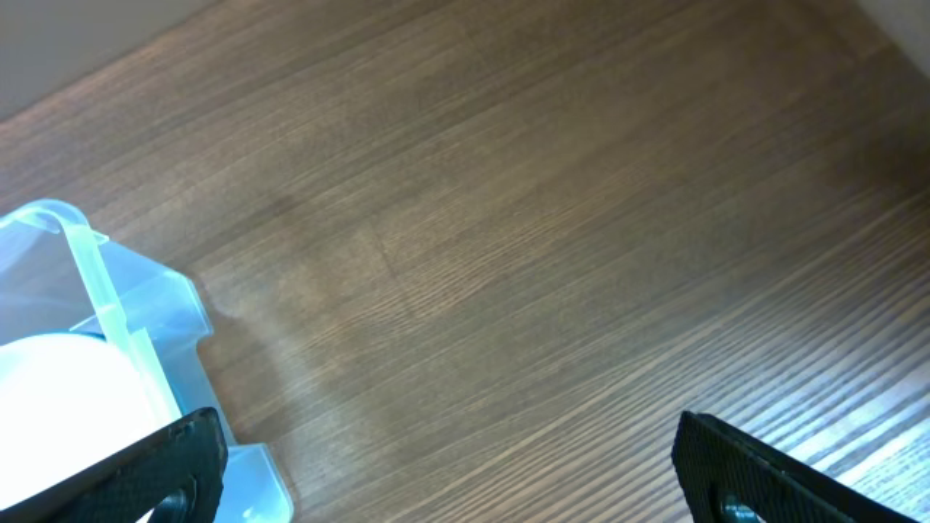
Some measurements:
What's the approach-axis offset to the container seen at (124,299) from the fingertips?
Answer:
roughly 7.1 inches
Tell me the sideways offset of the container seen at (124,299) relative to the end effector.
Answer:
8.3 inches to the left
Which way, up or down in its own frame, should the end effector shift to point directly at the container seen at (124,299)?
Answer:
down
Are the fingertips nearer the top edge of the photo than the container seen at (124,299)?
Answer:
no
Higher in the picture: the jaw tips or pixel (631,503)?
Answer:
the jaw tips
